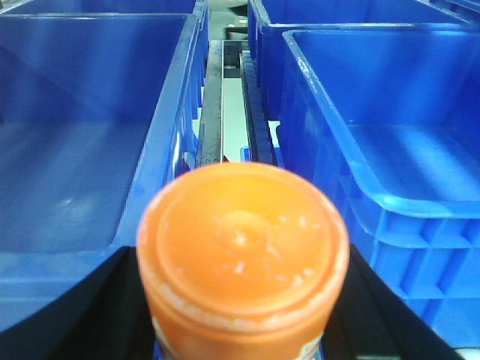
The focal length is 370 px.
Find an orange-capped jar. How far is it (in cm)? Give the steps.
Position in the image: (244, 240)
Endpoints: (138, 261), (349, 261)
Span in the image = 349 - 138 = 211 px
Physical span: about 4.7 cm
Depth = focal length * physical span / span in the image = 370 * 4.7 / 211 = 8.2 cm
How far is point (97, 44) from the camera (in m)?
0.52
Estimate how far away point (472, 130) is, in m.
0.55
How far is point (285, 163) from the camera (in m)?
0.52
